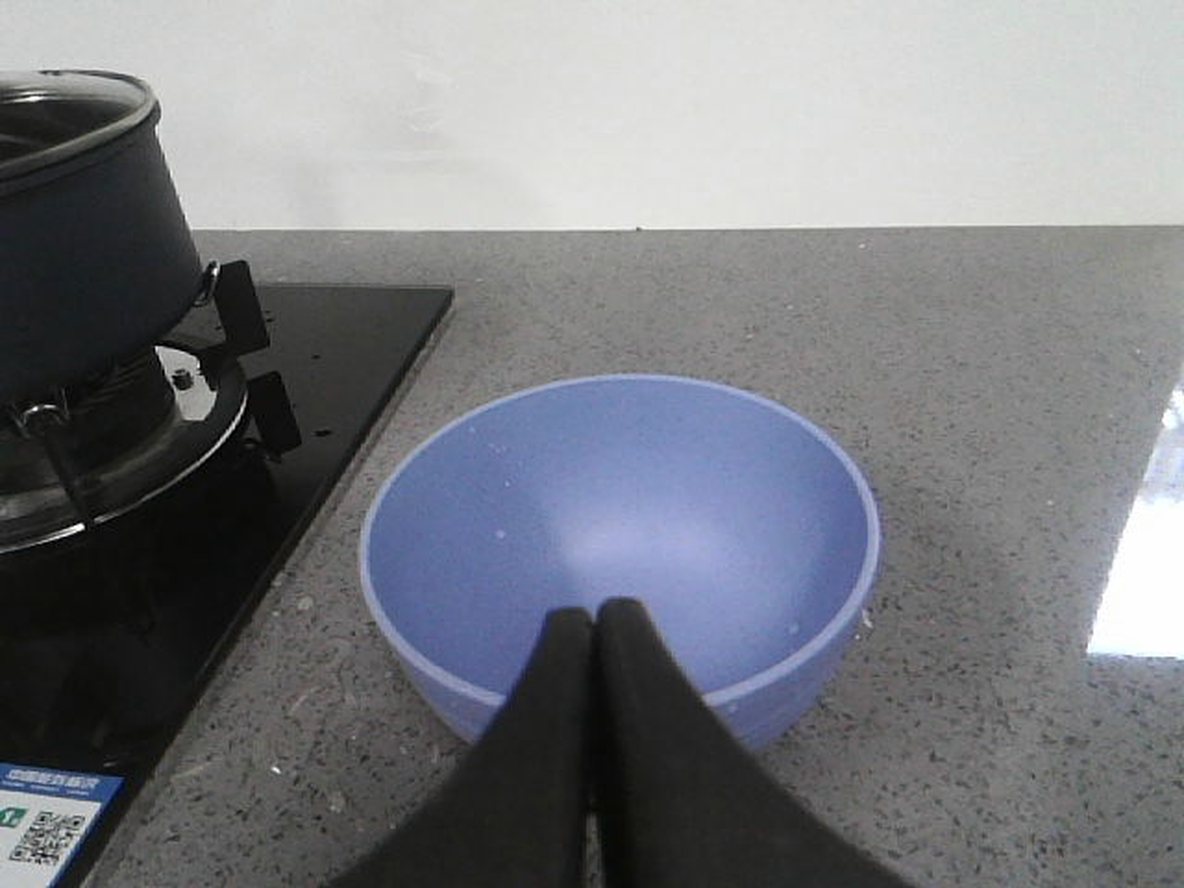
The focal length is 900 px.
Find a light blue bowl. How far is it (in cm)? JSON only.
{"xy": [679, 494], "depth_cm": 33.5}
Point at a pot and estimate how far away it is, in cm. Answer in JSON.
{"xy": [100, 267], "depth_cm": 34.8}
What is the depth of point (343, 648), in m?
0.325
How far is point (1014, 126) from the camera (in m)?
0.564
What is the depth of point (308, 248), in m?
0.633
